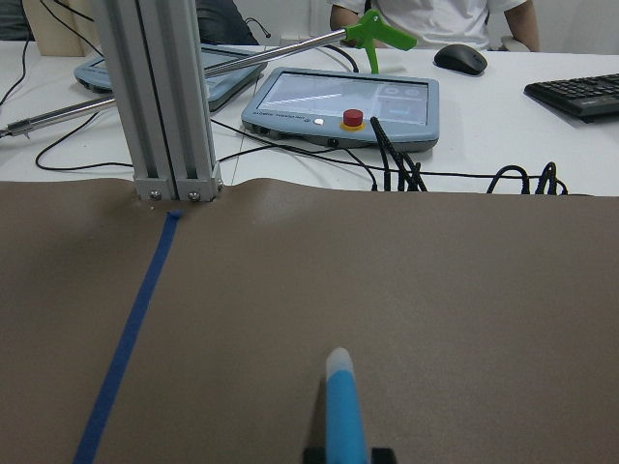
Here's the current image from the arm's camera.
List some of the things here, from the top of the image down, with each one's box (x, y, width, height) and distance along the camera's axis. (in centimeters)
aluminum profile post: [92, 0, 129, 201]; 30.3 cm
brown cardboard box: [23, 0, 76, 56]; 90.8 cm
green reacher grabber: [343, 10, 74, 63]; 82.5 cm
black computer mouse: [434, 44, 53, 31]; 91.4 cm
teach pendant tablet: [74, 44, 192, 67]; 78.9 cm
teach pendant tablet: [242, 68, 197, 84]; 70.3 cm
black keyboard: [524, 73, 95, 46]; 75.9 cm

